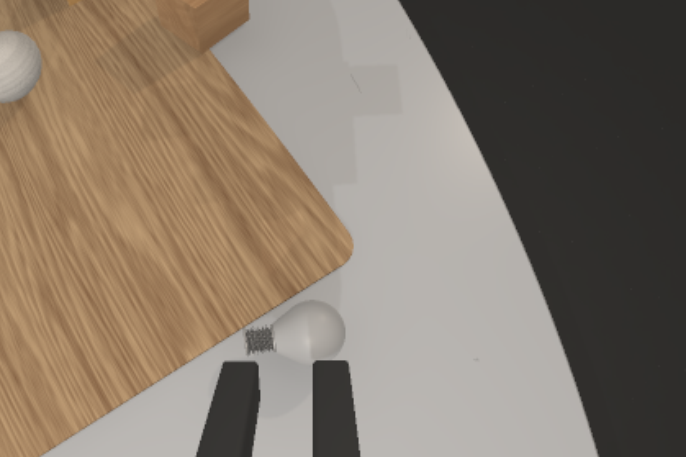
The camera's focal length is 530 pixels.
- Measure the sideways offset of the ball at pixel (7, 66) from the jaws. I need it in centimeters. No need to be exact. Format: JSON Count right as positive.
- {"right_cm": -14}
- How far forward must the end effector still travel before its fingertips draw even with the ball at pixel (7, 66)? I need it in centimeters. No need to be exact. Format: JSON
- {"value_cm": 8}
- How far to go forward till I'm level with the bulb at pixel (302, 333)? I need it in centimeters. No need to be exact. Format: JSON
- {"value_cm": 2}
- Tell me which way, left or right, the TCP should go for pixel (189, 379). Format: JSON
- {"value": "left"}
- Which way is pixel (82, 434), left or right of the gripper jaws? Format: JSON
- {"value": "left"}
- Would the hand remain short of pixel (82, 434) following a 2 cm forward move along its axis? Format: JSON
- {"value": false}
